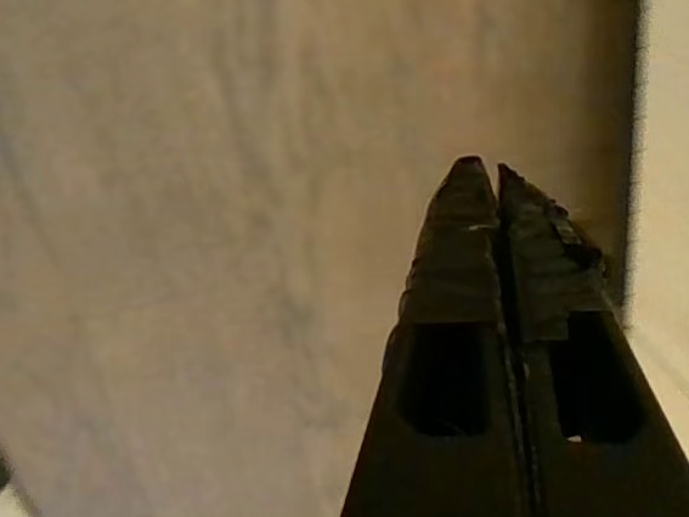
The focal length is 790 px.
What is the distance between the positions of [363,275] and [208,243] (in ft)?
0.391

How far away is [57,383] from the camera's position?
57.5 centimetres

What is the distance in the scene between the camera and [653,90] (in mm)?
415

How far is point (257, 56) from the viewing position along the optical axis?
490mm

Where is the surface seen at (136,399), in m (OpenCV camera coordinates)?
(-0.152, 0.104, 0.598)

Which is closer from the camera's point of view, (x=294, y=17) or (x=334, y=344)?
(x=294, y=17)

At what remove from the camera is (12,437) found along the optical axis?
1.930ft

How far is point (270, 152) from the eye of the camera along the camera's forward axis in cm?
52.6

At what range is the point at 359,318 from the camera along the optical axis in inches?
24.07

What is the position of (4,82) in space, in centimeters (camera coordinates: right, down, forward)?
(-19.4, -10.1, 46.4)

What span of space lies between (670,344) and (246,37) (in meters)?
0.323

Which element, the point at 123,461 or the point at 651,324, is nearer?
the point at 651,324

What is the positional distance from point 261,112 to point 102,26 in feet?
0.350

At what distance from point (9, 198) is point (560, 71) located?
0.377 metres

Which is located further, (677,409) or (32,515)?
(32,515)

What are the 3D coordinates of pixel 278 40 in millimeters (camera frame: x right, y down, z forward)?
(-40, -136, 489)

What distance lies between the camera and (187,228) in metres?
0.538

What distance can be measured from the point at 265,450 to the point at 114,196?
0.256 m

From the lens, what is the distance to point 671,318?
458 millimetres

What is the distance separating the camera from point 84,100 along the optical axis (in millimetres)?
479

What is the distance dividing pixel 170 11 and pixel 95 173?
113 mm
